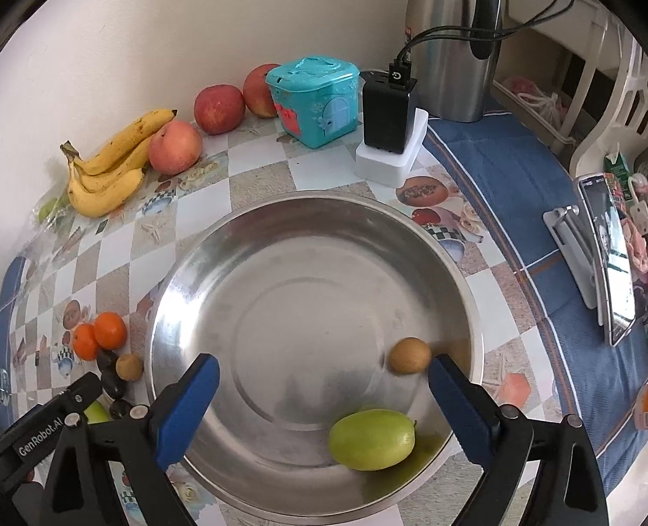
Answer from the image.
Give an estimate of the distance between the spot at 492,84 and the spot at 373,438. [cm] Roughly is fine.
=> 58 cm
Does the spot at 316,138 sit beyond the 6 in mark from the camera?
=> yes
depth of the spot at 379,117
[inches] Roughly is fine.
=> 8 in
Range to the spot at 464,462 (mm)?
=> 127 mm
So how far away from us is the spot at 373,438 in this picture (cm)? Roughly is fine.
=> 12 cm
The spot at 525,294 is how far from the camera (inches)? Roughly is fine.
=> 7 in
